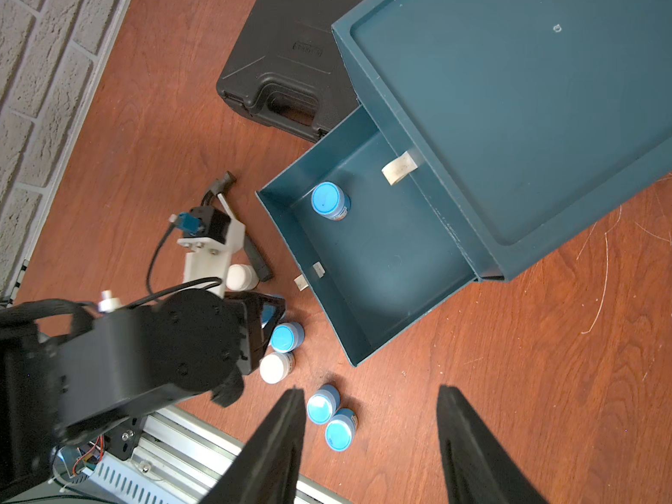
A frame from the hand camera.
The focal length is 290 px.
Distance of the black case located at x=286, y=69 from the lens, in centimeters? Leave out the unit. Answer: 37.4
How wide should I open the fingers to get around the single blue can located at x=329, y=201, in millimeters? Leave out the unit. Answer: 44
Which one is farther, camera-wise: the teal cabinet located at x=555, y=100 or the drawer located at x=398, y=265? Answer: drawer
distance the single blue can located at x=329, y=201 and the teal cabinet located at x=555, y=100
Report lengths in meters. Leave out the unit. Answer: 0.217
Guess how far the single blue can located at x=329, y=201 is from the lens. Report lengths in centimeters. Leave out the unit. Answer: 31.4
